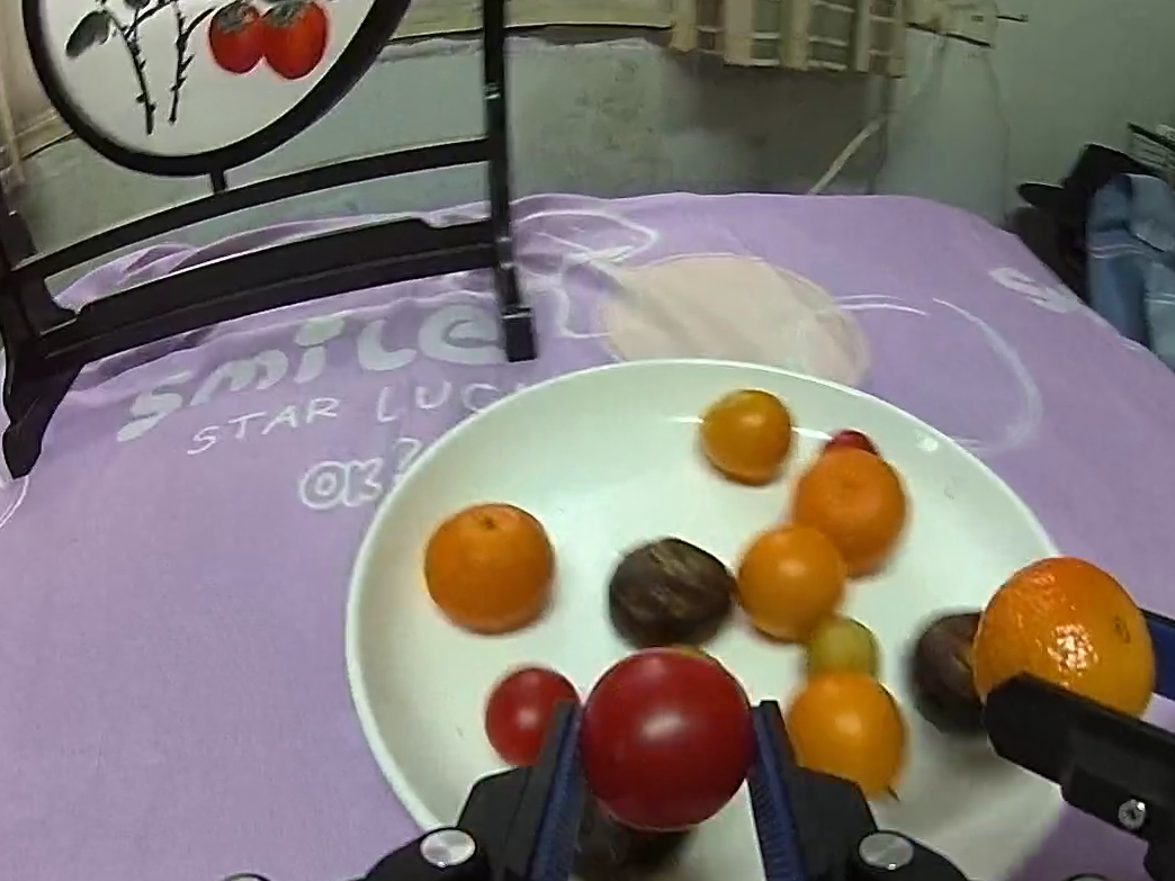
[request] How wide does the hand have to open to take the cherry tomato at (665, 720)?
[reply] Looks like 0.028 meters.
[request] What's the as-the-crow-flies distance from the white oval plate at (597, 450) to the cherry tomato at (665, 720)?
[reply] It's about 0.198 meters.
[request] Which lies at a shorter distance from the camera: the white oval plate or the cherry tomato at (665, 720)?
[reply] Closer: the cherry tomato
